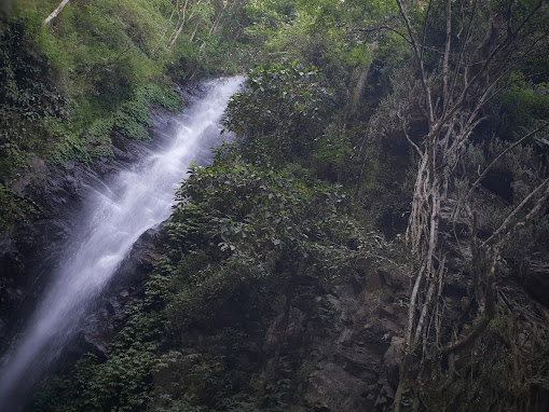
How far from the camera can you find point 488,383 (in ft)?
18.1

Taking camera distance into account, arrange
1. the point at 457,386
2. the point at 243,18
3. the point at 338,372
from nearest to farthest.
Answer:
the point at 457,386
the point at 338,372
the point at 243,18

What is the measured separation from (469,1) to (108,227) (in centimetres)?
1072

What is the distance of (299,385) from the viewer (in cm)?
674

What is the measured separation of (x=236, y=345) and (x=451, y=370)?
398 centimetres

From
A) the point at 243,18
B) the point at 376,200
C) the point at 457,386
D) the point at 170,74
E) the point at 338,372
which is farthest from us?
the point at 243,18

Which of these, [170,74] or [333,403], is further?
[170,74]

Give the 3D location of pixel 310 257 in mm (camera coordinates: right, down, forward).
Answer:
(731, 1050, 8023)

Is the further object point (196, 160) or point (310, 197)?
point (196, 160)

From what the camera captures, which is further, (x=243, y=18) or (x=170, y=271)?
(x=243, y=18)

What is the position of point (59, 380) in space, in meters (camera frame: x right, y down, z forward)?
(-4.08, 3.31, 7.50)

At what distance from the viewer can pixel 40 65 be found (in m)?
9.75

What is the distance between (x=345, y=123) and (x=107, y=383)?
8.46 m

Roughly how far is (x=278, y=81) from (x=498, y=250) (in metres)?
6.47

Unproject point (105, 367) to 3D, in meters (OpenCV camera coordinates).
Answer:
(-3.19, 3.04, 7.44)

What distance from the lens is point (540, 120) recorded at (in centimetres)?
883

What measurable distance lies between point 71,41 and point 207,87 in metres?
7.63

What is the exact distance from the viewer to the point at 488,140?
9397 millimetres

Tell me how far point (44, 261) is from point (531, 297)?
986 centimetres

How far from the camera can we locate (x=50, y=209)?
9396 millimetres

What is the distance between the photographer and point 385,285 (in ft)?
25.2

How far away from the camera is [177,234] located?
9.37m

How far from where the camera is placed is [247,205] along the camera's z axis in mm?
7937
